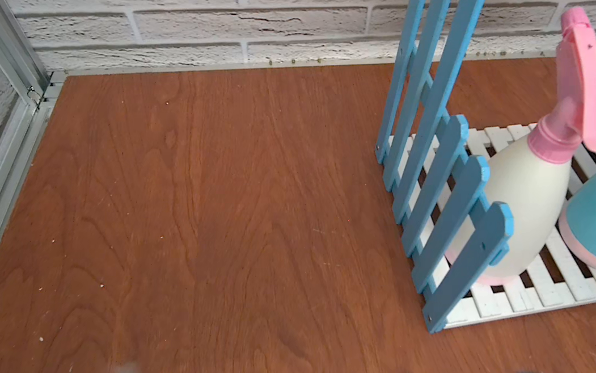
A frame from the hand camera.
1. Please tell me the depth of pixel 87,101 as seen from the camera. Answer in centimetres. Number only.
51.2
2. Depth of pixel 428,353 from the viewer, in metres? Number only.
0.329
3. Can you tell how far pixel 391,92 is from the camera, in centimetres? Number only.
38.5
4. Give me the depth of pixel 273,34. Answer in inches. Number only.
21.7
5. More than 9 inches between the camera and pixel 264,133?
yes
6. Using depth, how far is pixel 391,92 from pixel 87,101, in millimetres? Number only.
384
